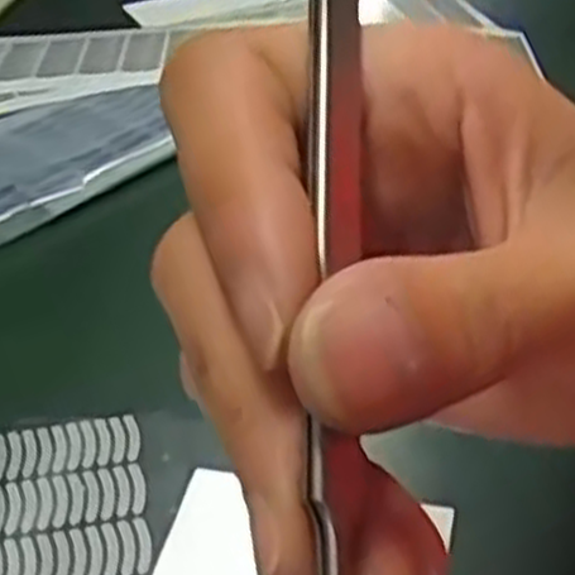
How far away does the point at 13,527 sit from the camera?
293 millimetres

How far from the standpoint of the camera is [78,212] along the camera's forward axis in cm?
42.8

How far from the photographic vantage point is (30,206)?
41.9cm

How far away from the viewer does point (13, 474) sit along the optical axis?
1.016 ft

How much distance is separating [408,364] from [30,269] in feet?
0.98

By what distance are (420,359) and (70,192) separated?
0.32 m

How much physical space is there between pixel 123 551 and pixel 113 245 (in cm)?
16.5

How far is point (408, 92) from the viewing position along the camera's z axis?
0.16 m

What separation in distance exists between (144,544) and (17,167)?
0.20 metres

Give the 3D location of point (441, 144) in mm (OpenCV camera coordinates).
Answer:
(25, -24, 167)

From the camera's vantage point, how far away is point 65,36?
0.55m

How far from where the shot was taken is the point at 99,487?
0.999ft

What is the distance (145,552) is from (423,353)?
17.6cm

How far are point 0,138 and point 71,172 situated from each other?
1.72 inches

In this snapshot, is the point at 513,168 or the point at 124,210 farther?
the point at 124,210

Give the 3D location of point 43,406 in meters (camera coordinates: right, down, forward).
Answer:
(-0.080, 0.039, 0.335)

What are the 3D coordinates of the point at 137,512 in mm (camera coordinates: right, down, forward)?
(-44, 66, 298)

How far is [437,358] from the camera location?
13.2 centimetres

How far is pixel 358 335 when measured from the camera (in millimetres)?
126
